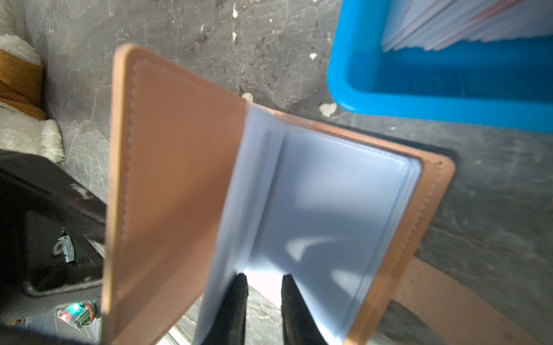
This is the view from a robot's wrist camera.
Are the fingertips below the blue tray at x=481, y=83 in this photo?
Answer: Yes.
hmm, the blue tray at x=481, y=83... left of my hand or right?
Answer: Pretty sure it's right.
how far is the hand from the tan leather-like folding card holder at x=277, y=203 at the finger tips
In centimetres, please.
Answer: Around 3.9cm, I'd say.
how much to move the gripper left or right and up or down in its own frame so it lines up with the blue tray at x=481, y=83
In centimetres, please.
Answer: It's 7.8cm to the right and 8.4cm up.
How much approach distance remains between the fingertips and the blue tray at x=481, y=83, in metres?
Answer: Roughly 0.015m.
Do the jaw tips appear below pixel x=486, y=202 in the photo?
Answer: Yes.
